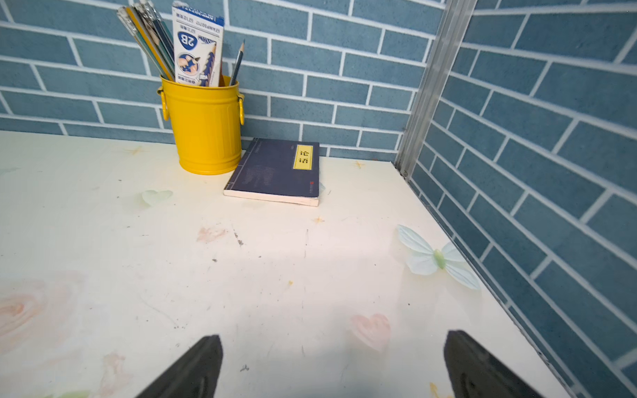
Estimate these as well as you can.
In this photo, of the spot at pixel column 595, row 258 and the spot at pixel column 48, row 4, the more distant one is the spot at pixel column 48, row 4.
The camera sees the spot at pixel column 69, row 20 at a depth of 358 mm.
In this image, the depth of the spot at pixel column 124, row 22 is roughly 274 mm.
